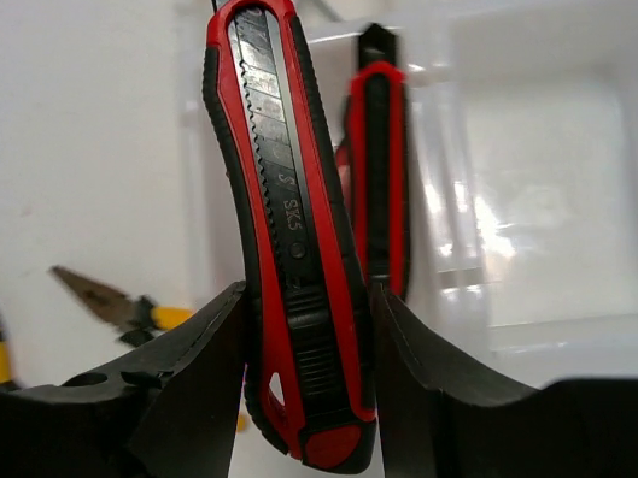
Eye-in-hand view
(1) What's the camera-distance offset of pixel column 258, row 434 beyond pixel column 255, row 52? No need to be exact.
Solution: 0.15 m
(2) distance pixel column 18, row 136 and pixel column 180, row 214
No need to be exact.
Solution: 0.14 m
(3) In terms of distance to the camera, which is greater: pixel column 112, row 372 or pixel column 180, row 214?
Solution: pixel column 180, row 214
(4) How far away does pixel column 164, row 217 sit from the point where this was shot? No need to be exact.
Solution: 0.32 m
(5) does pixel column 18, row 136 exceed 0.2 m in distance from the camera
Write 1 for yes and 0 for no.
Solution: 1
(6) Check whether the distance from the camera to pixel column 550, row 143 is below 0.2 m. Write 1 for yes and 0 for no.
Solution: 0
